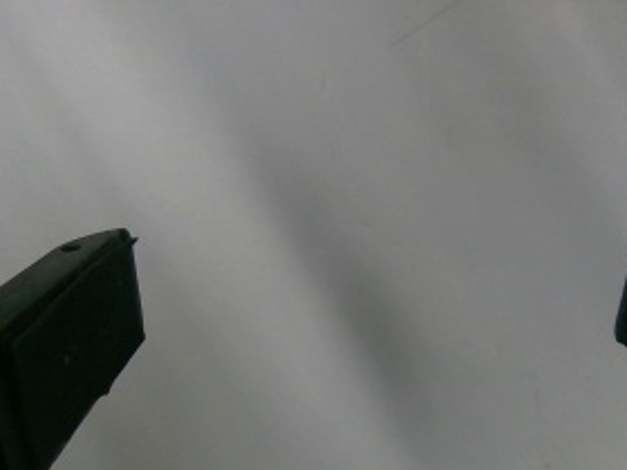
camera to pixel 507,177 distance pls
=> ~18.7 centimetres
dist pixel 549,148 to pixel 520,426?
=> ~11.2 centimetres
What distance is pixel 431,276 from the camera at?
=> ~19.0 centimetres
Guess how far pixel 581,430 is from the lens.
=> ~19.2 centimetres
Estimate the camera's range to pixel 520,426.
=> ~19.3 centimetres
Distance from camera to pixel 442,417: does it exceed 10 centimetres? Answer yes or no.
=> Yes
